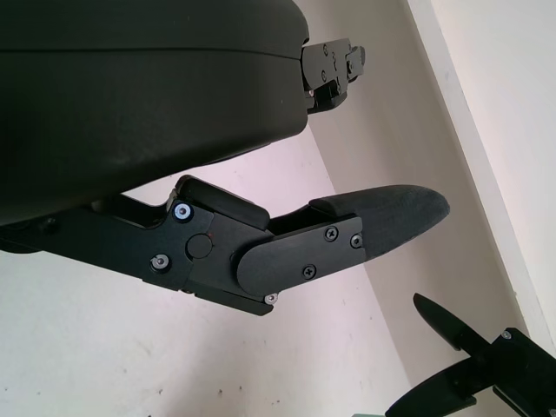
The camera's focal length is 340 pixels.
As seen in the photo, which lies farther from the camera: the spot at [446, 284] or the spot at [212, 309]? spot at [446, 284]
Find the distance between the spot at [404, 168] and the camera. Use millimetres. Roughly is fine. 467
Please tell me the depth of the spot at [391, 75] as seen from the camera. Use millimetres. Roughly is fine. 443
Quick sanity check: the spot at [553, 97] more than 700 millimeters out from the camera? Nope.
